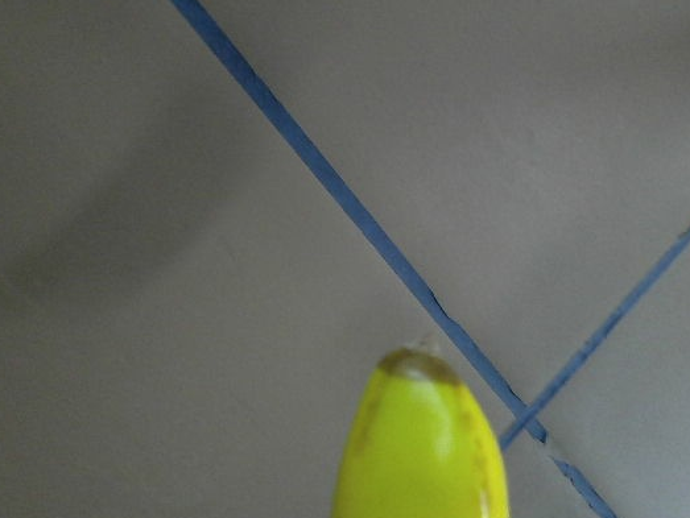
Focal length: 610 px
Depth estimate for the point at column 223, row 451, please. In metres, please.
0.342 m.
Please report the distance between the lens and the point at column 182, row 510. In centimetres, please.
34.1 cm.
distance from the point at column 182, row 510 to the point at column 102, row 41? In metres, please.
0.246 m.
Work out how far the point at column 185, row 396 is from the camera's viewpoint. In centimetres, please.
32.8 cm.
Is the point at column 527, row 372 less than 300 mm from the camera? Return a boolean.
False
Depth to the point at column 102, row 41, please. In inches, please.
11.1 in.
